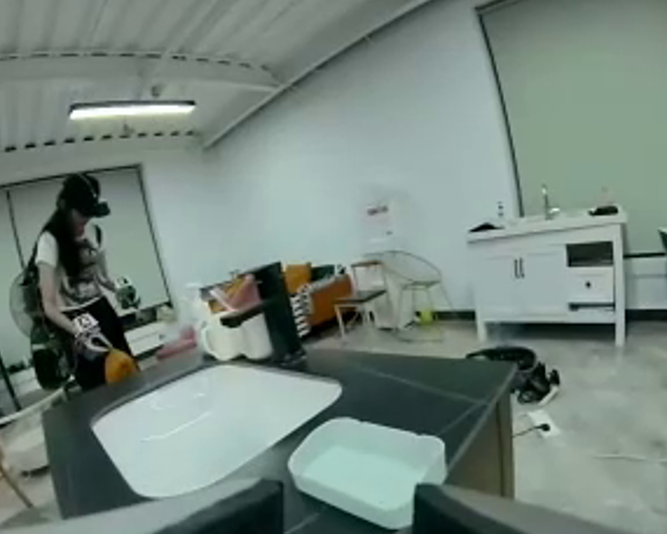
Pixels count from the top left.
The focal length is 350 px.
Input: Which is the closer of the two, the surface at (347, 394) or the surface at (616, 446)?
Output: The surface at (347, 394)
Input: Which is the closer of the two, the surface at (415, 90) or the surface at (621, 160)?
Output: The surface at (621, 160)
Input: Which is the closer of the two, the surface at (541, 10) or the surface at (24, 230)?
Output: The surface at (541, 10)
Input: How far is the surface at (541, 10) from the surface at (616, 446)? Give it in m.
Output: 3.00m
